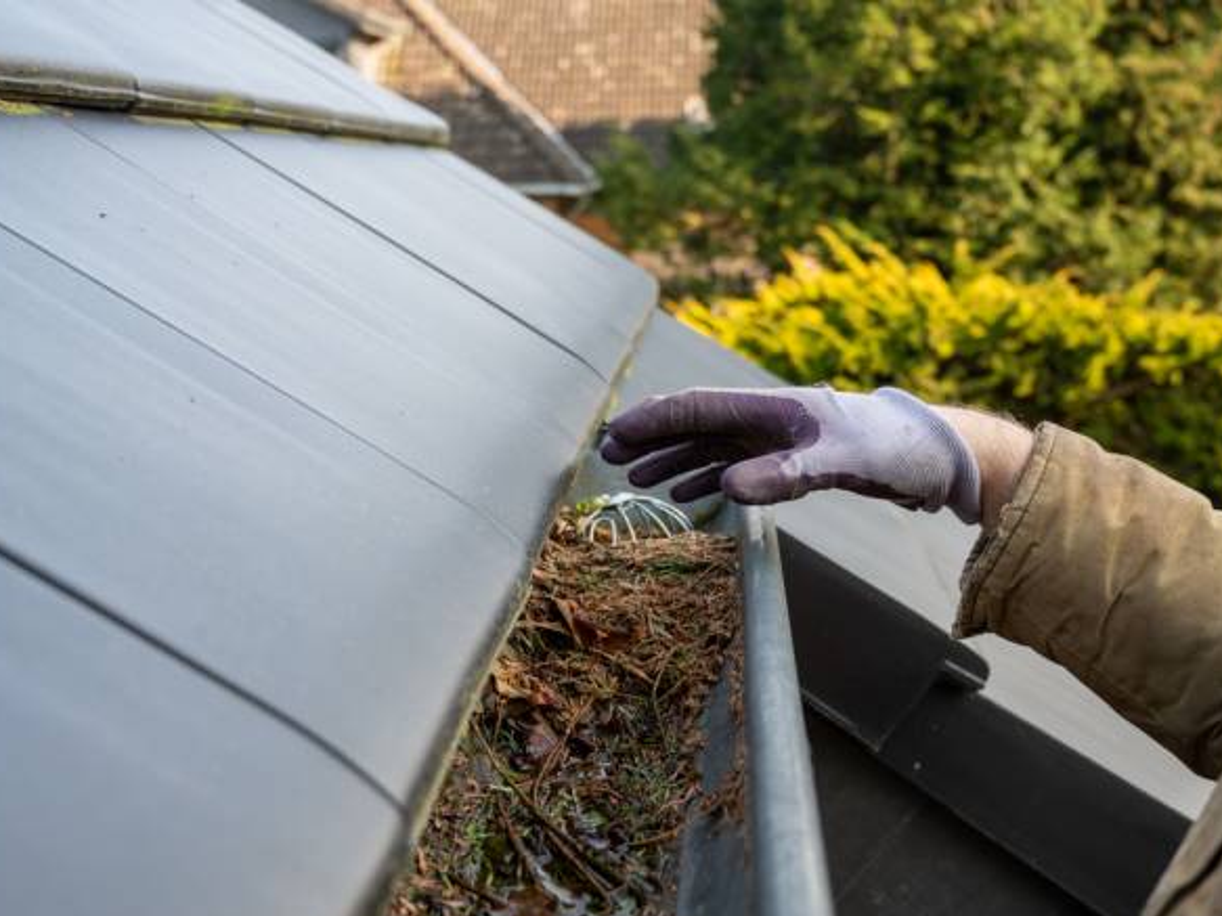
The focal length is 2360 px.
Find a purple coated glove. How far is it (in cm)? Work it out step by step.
Position in the image: (797, 445)
Opposite edges: (608, 432), (973, 458)
Size in pixels = √((973 - 608)² + (458 - 432)²) = 366 px
True size ≈ 21.9 cm
Distance from the camera = focal length × true size / size in pixels = 2360 × 21.9 / 366 = 141.2 cm
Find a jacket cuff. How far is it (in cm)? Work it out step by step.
Position in the image: (1005, 541)
Opposite edges: (963, 638), (1057, 426)
Size in pixels = √((1057 - 963)² + (638 - 426)²) = 232 px
True size ≈ 13.2 cm
Distance from the camera = focal length × true size / size in pixels = 2360 × 13.2 / 232 = 134.3 cm
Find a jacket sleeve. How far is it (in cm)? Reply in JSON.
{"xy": [1147, 594], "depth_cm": 132.3}
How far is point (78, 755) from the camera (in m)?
0.868
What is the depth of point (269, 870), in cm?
86.5
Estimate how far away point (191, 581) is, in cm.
96.5
